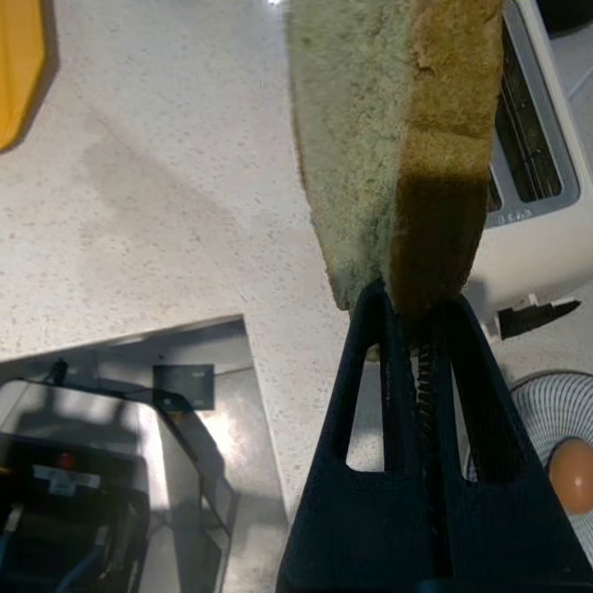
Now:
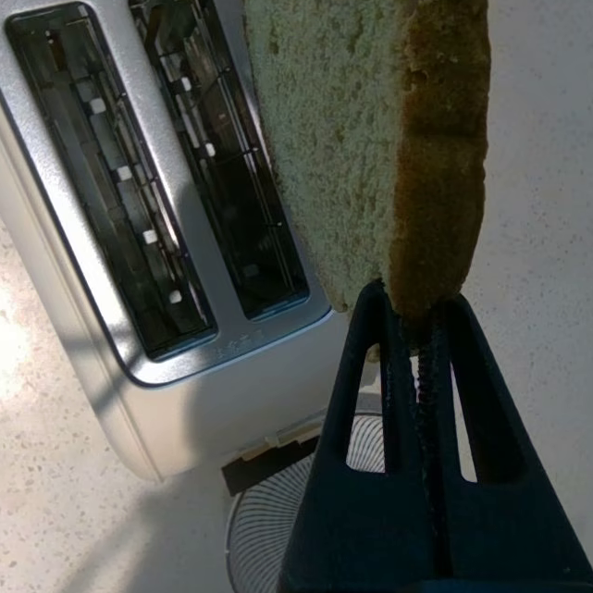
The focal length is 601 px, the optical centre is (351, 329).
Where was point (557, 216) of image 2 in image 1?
out of view
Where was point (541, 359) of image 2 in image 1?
out of view
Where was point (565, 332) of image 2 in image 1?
out of view
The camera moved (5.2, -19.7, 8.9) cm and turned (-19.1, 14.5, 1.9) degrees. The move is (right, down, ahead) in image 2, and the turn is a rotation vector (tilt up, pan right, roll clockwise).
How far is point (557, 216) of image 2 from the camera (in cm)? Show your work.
In image 1: out of view, so can't triangulate
Depth ≈ 48.9 cm
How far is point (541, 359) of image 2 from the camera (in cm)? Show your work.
In image 1: out of view, so can't triangulate
Depth ≈ 51.3 cm
